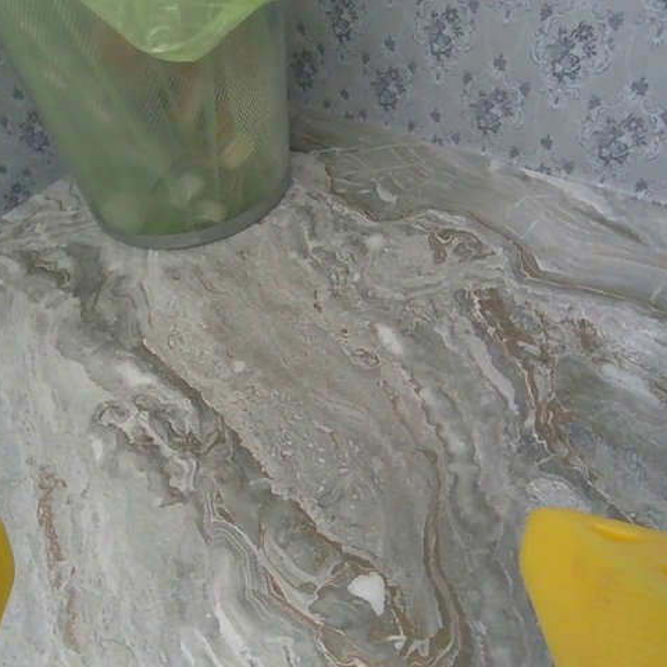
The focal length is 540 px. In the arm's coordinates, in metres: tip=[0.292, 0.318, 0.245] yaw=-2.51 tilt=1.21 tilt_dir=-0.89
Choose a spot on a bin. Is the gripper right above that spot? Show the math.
Bin: pixel (175, 125)
Spot straight below the gripper: below the image
Offset right in the image ≈ -0.074 m
Offset up in the image ≈ 0.363 m
Image right, in the arm's axes = (cos(yaw), sin(yaw)) = (cos(-2.51), sin(-2.51)) = (-0.807, -0.590)
Image up, in the arm's axes = (-sin(yaw), cos(yaw)) = (0.590, -0.807)
Move = offset right × image right + offset up × image up = -0.074 × (-0.807, -0.590) + 0.363 × (0.590, -0.807) = (0.274, -0.249) m
Target = tip + move = (0.292, 0.318) + (0.274, -0.249) = (0.566, 0.069) m
Distance to move = √(0.274² + (-0.249)²) = 0.370 m
Lined up (within 0.02 m)? 0.370 ≥ 0.02, so no
